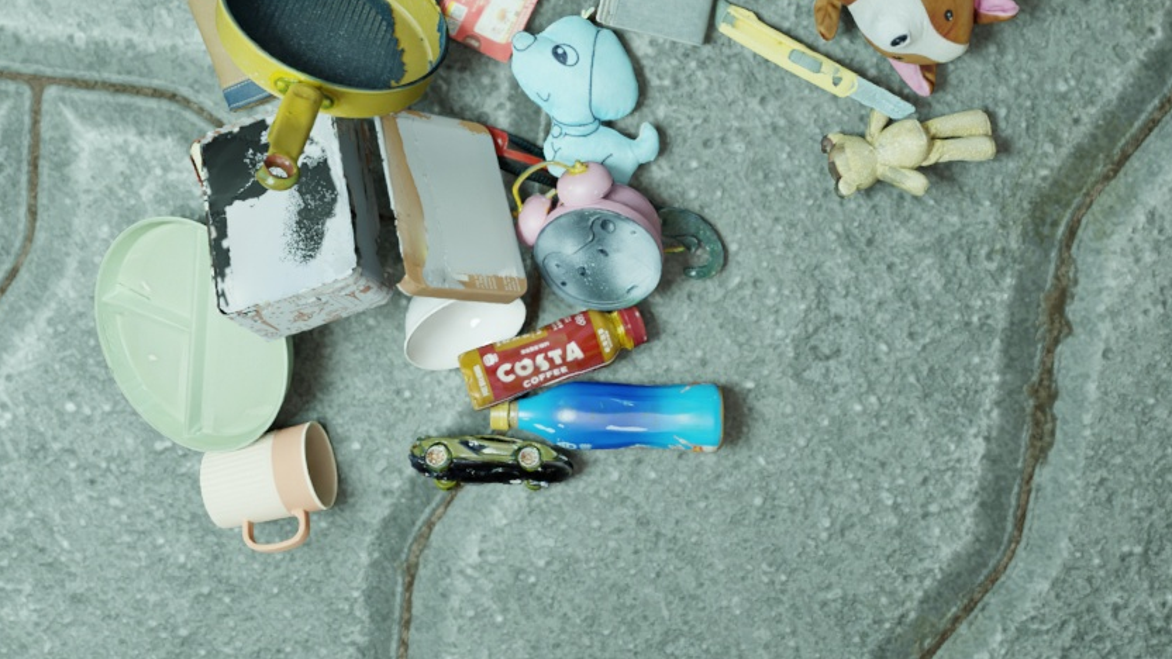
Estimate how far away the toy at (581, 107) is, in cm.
118.1
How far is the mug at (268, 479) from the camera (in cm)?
122.6
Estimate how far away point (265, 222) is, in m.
1.16
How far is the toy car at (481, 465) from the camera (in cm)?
123.3
